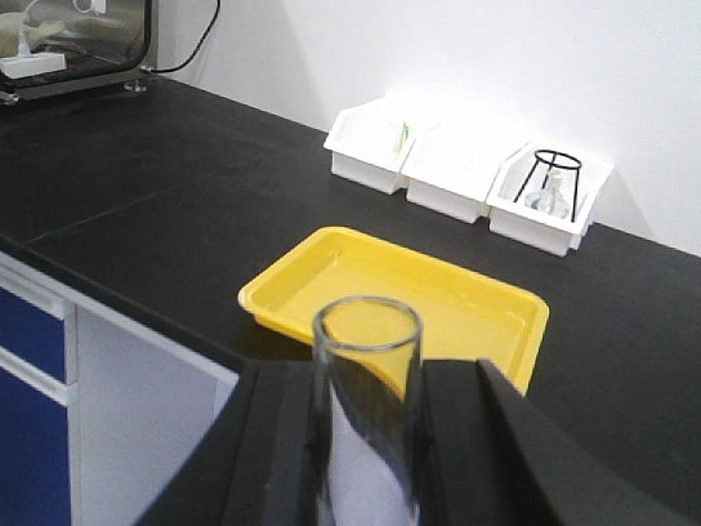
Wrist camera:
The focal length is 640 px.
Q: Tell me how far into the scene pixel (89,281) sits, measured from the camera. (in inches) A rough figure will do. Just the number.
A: 30
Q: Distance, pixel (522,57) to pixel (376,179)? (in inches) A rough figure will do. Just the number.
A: 14
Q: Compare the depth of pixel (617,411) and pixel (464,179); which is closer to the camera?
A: pixel (617,411)
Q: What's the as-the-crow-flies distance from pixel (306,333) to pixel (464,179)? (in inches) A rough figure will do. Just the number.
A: 26
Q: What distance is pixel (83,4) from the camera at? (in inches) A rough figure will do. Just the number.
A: 49
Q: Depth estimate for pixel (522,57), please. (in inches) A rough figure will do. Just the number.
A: 46
